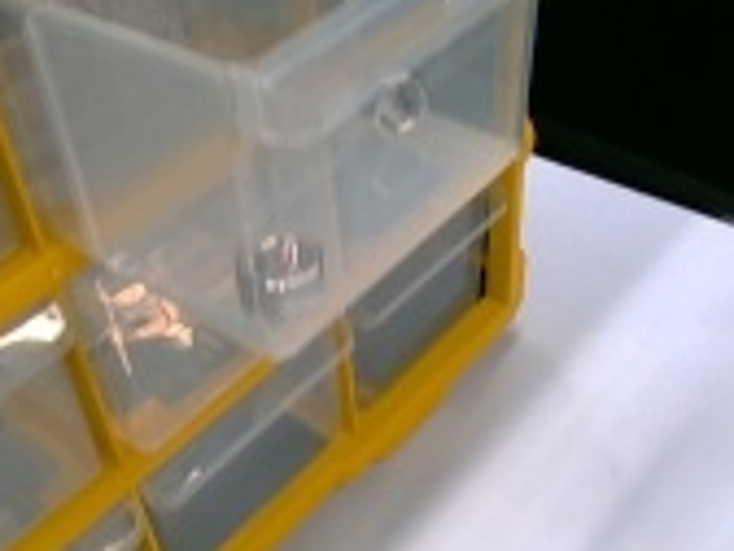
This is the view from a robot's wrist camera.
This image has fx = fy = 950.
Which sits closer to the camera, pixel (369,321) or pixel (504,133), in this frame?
pixel (504,133)
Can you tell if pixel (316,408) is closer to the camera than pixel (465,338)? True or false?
True
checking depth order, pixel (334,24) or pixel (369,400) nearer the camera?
pixel (334,24)
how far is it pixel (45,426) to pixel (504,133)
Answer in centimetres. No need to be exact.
17
